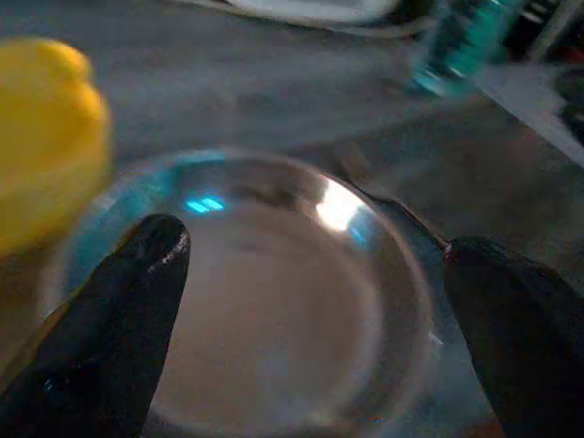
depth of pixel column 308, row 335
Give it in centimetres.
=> 19.5
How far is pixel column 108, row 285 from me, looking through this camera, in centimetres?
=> 6.7
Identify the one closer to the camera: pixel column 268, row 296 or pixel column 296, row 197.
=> pixel column 268, row 296
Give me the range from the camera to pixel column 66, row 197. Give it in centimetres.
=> 16.8
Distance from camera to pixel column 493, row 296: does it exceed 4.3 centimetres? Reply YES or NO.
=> YES.
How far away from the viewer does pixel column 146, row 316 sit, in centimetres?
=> 7.3
